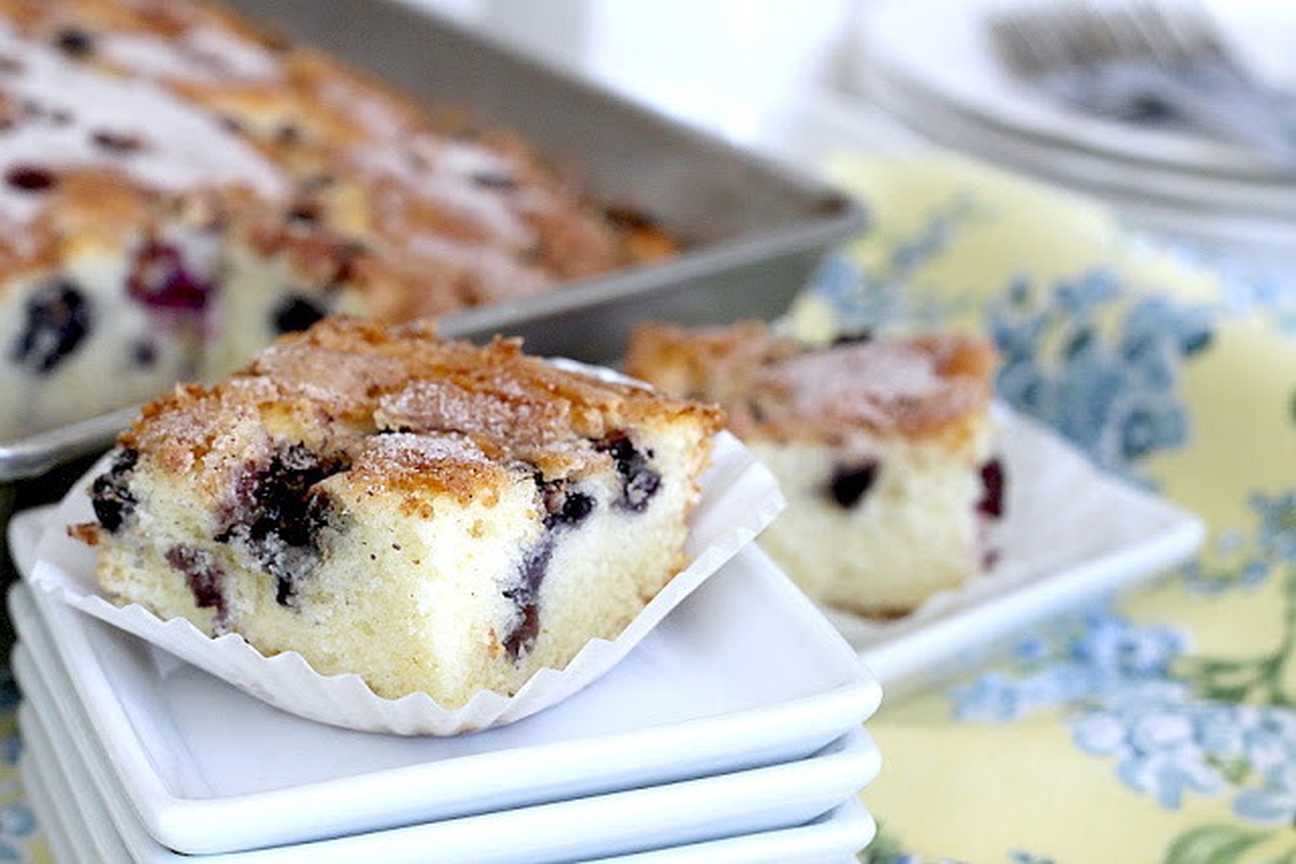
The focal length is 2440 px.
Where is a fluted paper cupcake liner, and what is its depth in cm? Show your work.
Position in the image: (414, 713)
Opposite edges: (37, 585), (772, 519)
Apparent span = √((772 - 37)² + (585 - 519)²) = 738 px
Actual span ≈ 10.0 cm
Distance = focal length · actual span / apparent span = 2440 · 10.0 / 738 = 33.1 cm
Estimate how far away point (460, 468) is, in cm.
32.8
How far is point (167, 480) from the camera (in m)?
0.33
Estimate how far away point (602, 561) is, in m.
0.35
